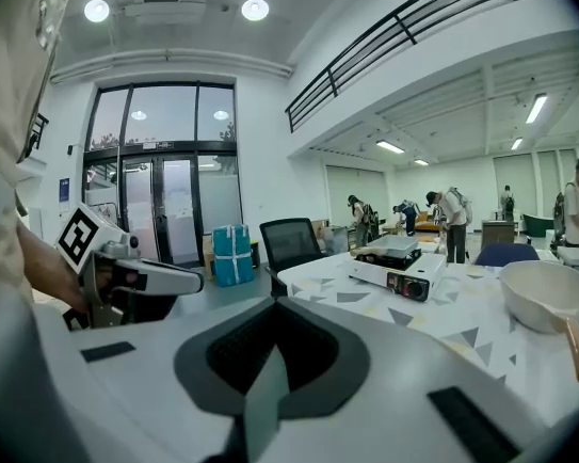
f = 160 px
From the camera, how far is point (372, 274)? 542 mm
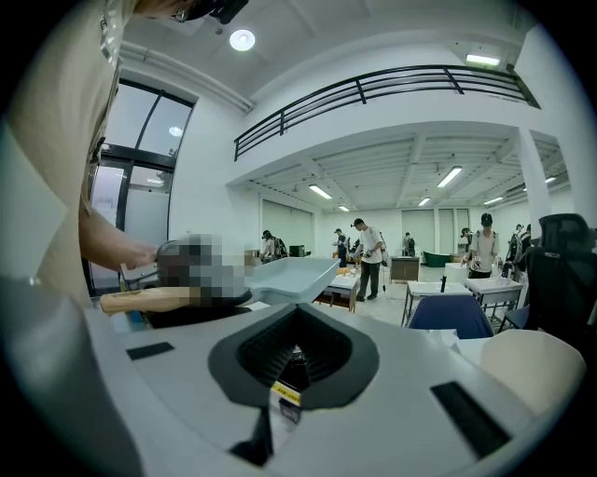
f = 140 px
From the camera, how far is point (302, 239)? 5728 mm
